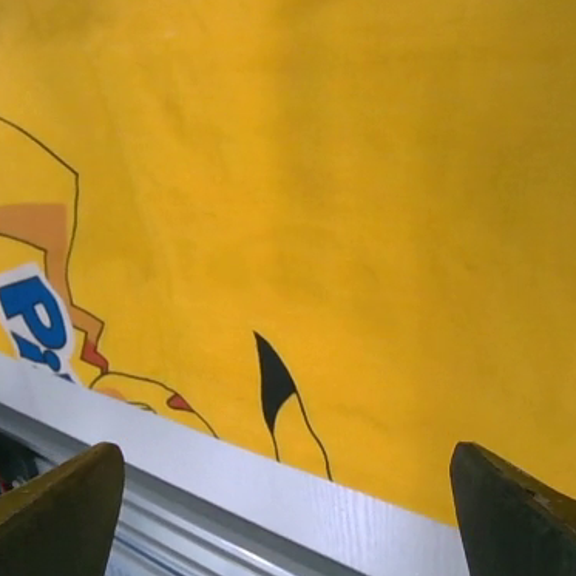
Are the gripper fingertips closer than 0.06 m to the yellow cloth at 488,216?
Nope
